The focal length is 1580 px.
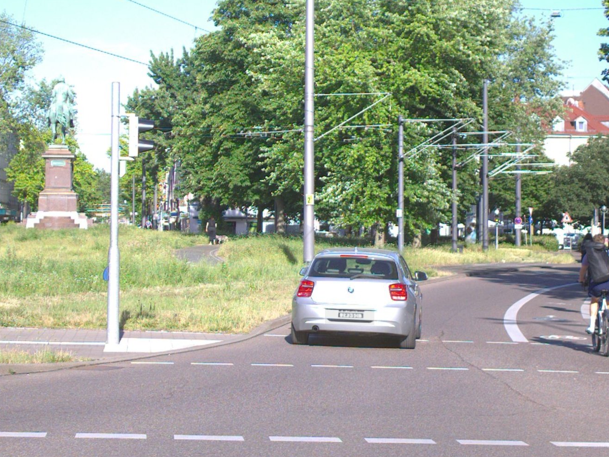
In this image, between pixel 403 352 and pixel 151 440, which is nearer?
pixel 151 440

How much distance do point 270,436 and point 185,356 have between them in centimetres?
815

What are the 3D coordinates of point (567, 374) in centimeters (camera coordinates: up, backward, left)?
(-174, -1903, -316)

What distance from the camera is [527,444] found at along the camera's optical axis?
11.8m

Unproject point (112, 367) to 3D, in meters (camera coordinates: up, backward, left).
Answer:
(-1.58, -17.98, 2.20)

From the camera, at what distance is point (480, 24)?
7909 centimetres

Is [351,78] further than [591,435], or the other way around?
[351,78]

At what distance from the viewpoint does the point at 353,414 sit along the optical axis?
13578mm

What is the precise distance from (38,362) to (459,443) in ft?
22.4

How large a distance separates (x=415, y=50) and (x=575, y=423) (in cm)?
6691

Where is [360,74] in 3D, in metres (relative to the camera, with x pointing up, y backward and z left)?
(7.56, -77.99, -2.78)

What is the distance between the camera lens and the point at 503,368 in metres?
19.5

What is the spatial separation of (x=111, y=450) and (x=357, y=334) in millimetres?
10753

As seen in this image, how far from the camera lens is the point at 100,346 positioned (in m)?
20.9

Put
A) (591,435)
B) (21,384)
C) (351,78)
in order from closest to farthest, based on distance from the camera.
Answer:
1. (591,435)
2. (21,384)
3. (351,78)

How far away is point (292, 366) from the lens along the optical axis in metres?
18.7

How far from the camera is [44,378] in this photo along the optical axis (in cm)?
1638

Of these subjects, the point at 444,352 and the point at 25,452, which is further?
the point at 444,352

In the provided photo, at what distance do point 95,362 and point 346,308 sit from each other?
4.33 metres

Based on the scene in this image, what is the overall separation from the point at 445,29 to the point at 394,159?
7182mm

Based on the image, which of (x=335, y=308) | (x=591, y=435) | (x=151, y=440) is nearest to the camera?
(x=151, y=440)

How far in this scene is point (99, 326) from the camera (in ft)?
81.4

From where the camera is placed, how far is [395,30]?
77.8 metres
